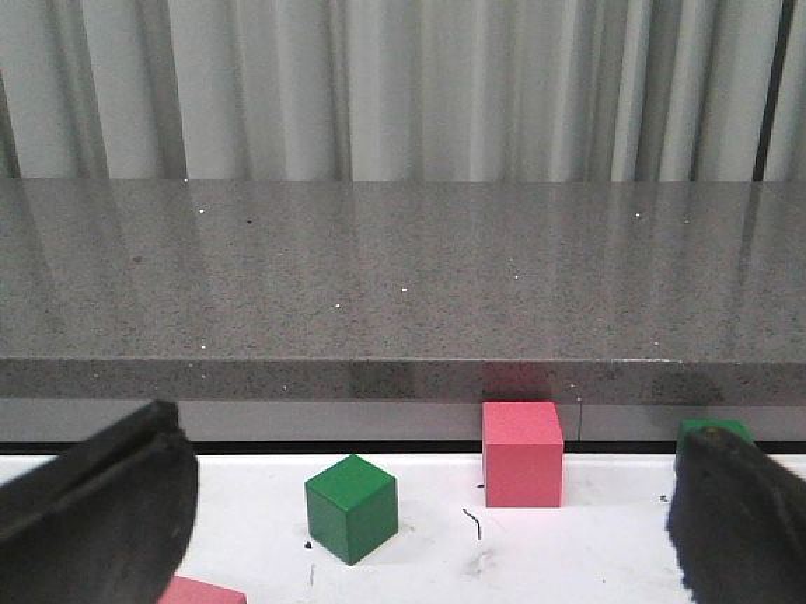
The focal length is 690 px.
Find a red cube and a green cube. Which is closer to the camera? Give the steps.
Red cube: pixel (522, 430), depth ≈ 52.9 cm
Green cube: pixel (351, 498), depth ≈ 47.4 cm
Comparison: 47.4 < 52.9
Closer: green cube
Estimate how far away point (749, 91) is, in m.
1.058
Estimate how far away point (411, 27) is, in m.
1.056
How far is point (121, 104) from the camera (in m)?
1.104
